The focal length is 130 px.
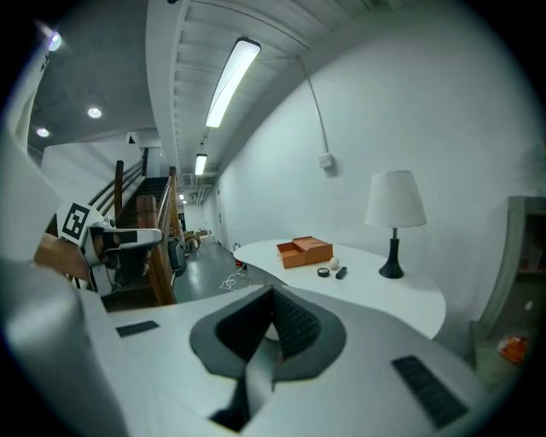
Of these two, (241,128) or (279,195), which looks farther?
(241,128)

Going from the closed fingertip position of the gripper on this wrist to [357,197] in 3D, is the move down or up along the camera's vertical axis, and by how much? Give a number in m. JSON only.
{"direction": "up", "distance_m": 0.190}

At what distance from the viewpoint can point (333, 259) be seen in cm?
52.5

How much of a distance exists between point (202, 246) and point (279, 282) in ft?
15.51

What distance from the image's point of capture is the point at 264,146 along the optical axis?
1463 mm

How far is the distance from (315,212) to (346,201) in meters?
0.27

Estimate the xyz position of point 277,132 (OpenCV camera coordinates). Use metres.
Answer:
(0.039, -0.932, 1.222)

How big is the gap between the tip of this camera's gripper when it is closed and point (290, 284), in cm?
38.9

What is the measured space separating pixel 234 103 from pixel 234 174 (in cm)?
128.5

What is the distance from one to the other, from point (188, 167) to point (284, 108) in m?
3.48

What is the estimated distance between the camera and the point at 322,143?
822 mm

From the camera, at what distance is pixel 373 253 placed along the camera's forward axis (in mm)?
631

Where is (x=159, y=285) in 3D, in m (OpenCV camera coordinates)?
(-1.105, 0.632, 0.930)

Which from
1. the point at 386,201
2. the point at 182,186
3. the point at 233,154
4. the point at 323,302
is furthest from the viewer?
the point at 182,186

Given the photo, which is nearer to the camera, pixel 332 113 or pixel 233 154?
pixel 332 113

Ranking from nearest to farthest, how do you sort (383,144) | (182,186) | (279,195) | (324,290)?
(324,290) → (383,144) → (279,195) → (182,186)

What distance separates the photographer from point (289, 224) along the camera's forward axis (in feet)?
4.06

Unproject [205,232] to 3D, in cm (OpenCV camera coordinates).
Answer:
(-264.2, 47.1, 461.3)

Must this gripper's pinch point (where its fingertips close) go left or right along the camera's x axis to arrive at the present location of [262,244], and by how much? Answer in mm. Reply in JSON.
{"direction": "left", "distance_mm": 92}

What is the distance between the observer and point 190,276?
2.06m

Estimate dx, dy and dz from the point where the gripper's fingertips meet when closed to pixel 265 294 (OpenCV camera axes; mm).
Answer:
(0, 7, -9)

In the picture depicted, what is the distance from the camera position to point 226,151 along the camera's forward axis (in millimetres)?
2855

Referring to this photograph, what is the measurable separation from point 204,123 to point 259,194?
1647 millimetres

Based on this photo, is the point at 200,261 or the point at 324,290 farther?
the point at 200,261

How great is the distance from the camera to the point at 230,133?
2213mm

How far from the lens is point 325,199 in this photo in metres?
0.88

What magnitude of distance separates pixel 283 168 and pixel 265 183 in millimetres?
363
